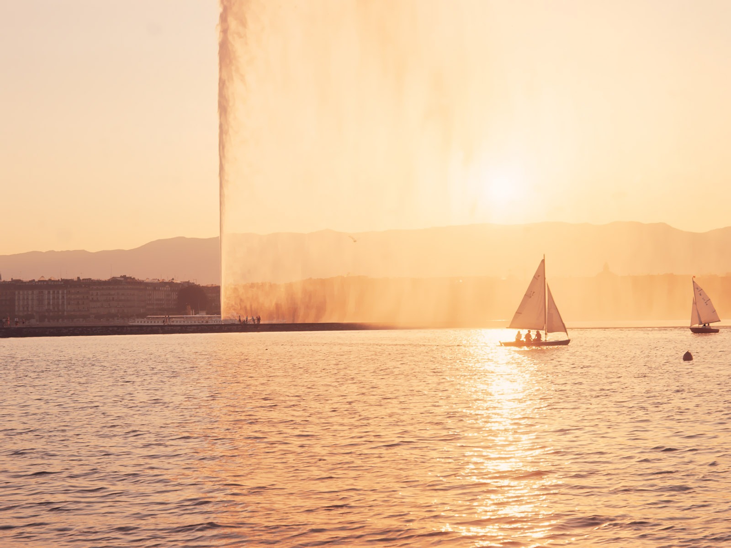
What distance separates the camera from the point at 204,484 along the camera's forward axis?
2573 centimetres

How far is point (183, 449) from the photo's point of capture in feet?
107

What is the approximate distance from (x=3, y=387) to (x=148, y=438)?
113 ft

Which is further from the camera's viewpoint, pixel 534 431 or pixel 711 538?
pixel 534 431

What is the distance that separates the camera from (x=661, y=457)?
2962 centimetres

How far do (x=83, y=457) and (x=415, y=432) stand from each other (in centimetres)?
1441

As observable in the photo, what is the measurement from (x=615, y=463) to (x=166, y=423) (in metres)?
22.9

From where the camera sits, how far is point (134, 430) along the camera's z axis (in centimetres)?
3800

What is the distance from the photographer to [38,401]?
5300cm

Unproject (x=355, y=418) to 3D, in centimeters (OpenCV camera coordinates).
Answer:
(-54, 768, 4172)

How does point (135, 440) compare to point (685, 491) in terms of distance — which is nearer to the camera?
point (685, 491)

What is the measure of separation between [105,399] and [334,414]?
19.3 m

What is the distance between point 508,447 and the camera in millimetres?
32062

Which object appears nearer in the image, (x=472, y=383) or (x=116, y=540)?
(x=116, y=540)

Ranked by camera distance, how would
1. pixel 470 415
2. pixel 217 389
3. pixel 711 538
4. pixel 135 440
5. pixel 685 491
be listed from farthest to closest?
pixel 217 389, pixel 470 415, pixel 135 440, pixel 685 491, pixel 711 538

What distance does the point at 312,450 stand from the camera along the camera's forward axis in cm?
3177

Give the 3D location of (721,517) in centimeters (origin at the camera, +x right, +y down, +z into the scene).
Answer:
(956, 655, 2119)

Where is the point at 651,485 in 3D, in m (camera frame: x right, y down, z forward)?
(9.03, 6.69, 24.92)

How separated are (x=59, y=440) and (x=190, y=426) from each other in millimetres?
6617

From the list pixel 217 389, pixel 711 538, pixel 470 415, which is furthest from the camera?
pixel 217 389

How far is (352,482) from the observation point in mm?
25625

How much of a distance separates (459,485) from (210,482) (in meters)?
8.18

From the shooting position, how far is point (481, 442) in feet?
109
